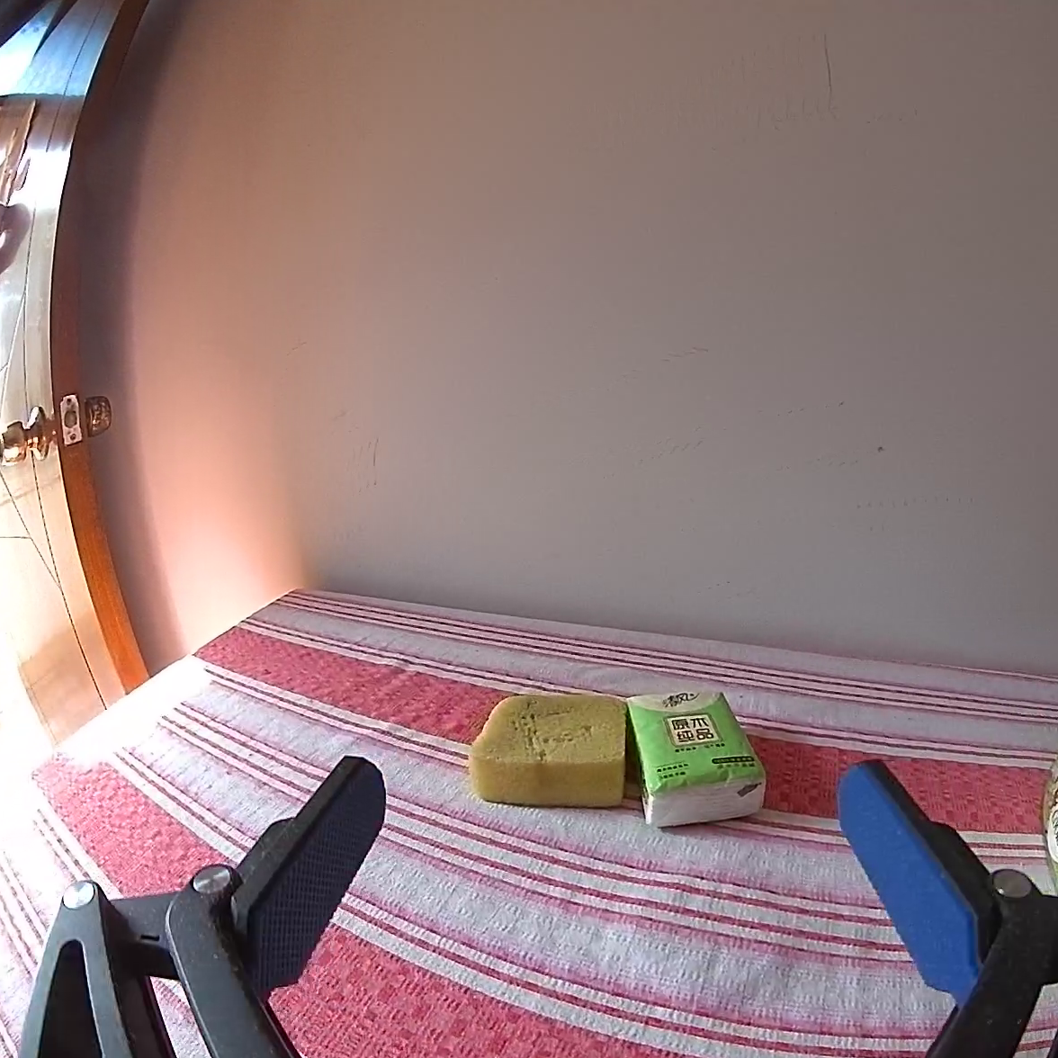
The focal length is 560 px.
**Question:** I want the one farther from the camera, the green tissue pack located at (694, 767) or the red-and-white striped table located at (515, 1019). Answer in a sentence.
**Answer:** Checking the green tissue pack located at (694, 767) against the red-and-white striped table located at (515, 1019), the farther from the camera turns out to be the green tissue pack.

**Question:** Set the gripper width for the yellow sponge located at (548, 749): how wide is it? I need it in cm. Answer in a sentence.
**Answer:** In reality, the yellow sponge located at (548, 749) is 6.7 centimetres wide.

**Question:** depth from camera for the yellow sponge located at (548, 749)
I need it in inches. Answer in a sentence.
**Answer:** The yellow sponge located at (548, 749) sits 8.9 inches from the camera.

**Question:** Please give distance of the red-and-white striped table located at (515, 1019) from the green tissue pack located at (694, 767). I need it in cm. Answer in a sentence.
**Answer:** The Euclidean distance from the red-and-white striped table located at (515, 1019) to the green tissue pack located at (694, 767) measures 11.7 centimetres.

